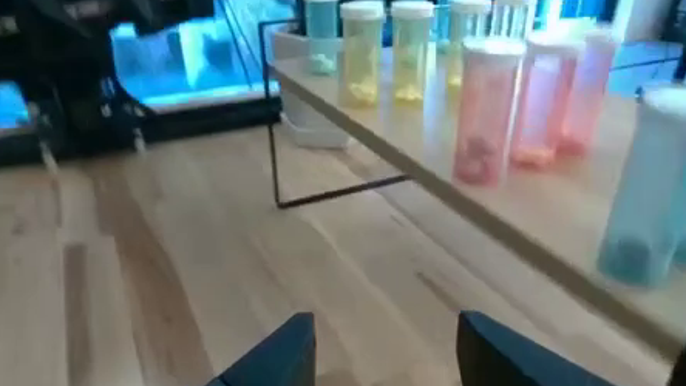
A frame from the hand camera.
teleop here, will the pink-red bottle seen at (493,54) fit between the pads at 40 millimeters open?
yes
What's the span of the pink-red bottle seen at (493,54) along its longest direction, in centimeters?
6.3 centimeters
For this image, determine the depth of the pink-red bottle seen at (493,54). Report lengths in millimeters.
202 millimeters
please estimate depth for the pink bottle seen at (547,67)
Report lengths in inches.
8.8 inches
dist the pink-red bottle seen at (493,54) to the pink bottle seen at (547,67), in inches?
1.4 inches
